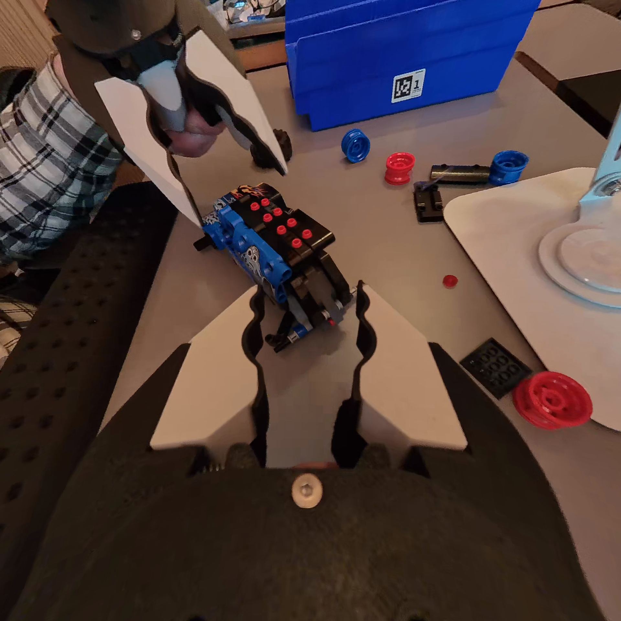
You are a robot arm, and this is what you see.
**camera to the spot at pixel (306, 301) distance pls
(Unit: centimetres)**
I'd say 16.4 cm.

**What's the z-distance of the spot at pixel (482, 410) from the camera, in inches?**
Its depth is about 2.7 in.

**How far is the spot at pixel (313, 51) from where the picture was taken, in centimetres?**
30.2 cm.

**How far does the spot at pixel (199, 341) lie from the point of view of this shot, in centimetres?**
Around 9.1 cm.

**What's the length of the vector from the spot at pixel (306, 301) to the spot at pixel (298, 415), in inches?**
Roughly 3.4 in in a straight line.

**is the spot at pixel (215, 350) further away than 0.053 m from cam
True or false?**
true

